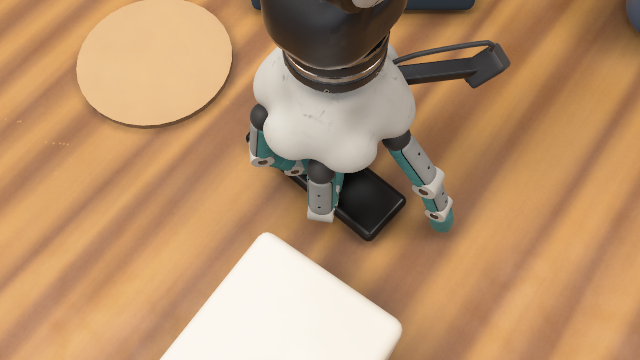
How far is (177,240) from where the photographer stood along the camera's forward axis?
0.486 meters

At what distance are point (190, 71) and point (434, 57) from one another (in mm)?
220

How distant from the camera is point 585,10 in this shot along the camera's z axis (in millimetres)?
580

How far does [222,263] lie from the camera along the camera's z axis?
478 mm

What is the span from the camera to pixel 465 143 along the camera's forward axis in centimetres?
52.1

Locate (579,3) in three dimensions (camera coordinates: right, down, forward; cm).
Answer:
(24.7, -16.8, 58.4)

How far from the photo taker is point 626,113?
0.532 m

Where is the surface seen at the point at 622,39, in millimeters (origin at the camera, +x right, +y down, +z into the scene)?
(279, -129, 565)

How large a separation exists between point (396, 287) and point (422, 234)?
0.049 m

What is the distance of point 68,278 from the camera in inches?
18.65

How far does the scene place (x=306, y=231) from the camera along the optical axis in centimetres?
48.8

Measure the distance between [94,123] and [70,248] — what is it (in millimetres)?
114

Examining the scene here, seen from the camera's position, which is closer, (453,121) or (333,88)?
(333,88)

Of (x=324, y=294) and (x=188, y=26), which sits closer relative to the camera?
(x=324, y=294)

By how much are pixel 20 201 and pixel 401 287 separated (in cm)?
31.6

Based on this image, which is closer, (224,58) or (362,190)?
(362,190)

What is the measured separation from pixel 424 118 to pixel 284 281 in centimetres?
22.2

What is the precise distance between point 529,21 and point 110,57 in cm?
38.8

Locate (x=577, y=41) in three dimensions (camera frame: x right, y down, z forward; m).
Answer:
(0.237, -0.128, 0.565)

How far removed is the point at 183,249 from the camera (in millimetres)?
483

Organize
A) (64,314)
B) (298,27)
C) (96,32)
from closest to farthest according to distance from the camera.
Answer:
(298,27), (64,314), (96,32)

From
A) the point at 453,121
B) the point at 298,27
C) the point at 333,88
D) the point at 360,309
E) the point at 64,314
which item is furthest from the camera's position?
the point at 453,121

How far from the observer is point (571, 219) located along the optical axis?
49.0cm
